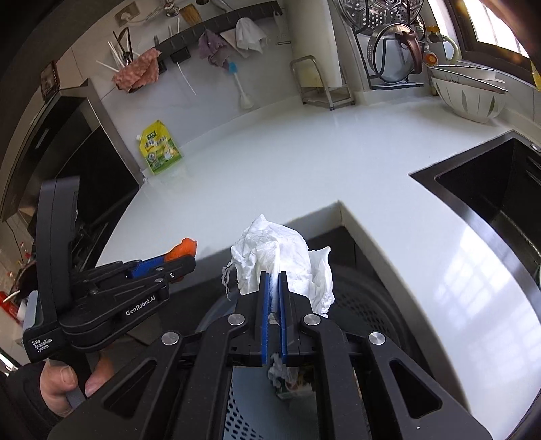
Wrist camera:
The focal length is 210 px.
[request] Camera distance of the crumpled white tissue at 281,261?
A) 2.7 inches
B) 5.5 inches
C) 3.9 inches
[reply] B
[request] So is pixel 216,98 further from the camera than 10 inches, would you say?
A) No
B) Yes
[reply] B
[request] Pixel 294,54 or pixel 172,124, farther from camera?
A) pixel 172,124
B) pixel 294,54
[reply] A
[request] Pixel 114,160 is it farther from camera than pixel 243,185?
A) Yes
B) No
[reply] A
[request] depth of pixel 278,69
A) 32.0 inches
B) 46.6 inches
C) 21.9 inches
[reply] C
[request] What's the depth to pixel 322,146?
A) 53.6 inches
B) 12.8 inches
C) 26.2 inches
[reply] B
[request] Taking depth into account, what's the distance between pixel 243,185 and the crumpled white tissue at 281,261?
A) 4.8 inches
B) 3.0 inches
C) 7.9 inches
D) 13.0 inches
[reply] C
